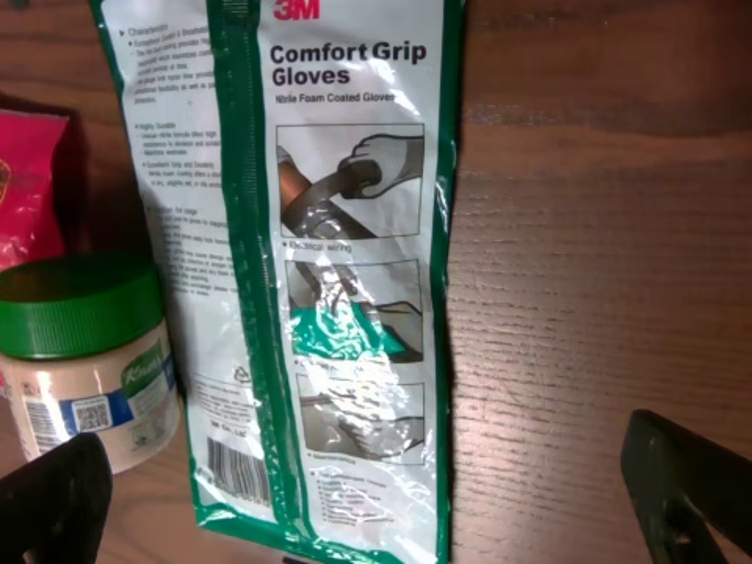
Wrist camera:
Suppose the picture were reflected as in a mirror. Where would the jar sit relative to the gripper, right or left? right
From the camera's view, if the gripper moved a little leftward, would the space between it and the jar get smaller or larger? smaller
